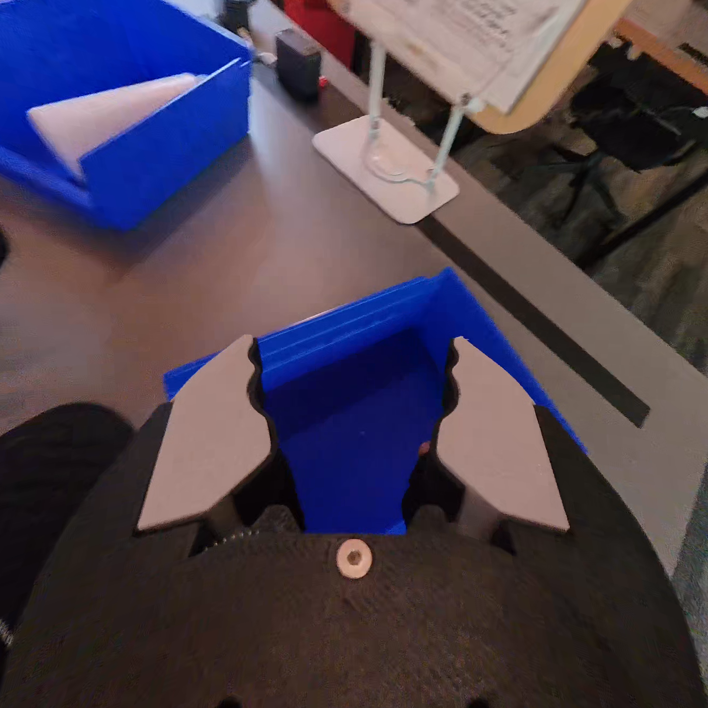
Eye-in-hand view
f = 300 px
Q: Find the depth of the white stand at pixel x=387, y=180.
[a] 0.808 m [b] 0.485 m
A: [b] 0.485 m
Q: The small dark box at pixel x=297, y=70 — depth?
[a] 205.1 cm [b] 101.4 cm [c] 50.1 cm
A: [c] 50.1 cm
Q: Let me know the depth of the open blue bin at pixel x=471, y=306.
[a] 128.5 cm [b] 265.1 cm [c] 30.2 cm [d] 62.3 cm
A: [c] 30.2 cm
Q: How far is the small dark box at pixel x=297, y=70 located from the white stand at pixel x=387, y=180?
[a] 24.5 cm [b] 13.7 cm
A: [a] 24.5 cm
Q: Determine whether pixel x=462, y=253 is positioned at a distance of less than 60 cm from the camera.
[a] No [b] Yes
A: [b] Yes
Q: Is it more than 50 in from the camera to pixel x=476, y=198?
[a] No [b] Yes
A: [a] No
